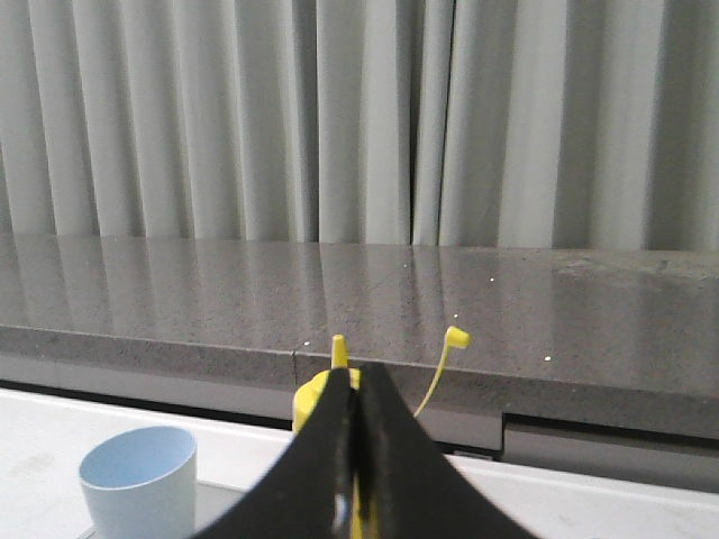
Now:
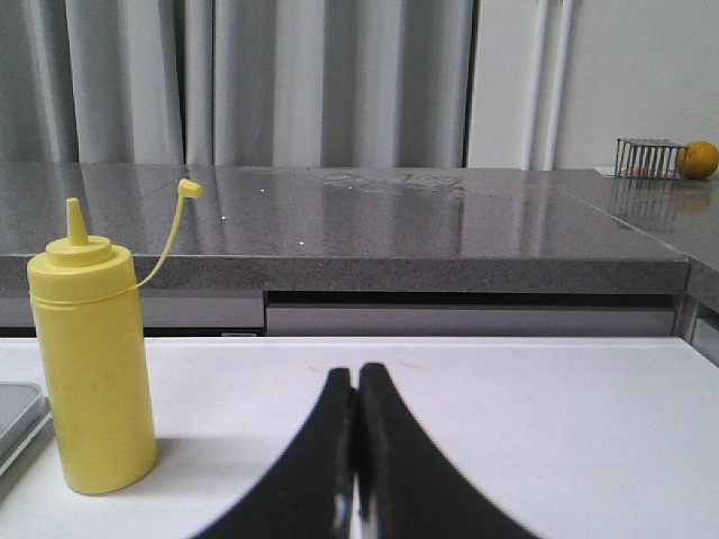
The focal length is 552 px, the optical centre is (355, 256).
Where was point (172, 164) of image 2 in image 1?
[400, 245]
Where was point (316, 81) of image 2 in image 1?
[551, 157]
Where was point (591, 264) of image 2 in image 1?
out of view
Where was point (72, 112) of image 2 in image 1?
[316, 196]
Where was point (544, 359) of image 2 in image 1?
out of view
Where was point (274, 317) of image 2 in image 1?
[513, 441]
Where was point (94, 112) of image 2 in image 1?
[334, 196]
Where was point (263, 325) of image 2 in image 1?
[500, 447]
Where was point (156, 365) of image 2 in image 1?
hidden
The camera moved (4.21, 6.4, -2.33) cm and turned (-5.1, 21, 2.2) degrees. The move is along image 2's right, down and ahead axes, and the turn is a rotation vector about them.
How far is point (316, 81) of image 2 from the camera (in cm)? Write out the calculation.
In image 1: (551, 157)
Lens distortion: small
Without the rotation = (551, 157) rotated by (5.1, -21, -2.2) degrees = (338, 109)
Shift in y = 109 − 81 = 28 px
Pixels from centre = 109 − 256 = -147 px
Depth = (focal length × move down − pixels from centre × move ahead) / shift = (552 × 6.4 − (-147) × (-2.33)) / 28 = (3532.8 − 342.51) / 28 = 3190.29 / 28 = 113.9 cm
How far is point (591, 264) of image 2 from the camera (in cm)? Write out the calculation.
In image 1: out of view, so can't triangulate
Depth ≈ 59.1 cm
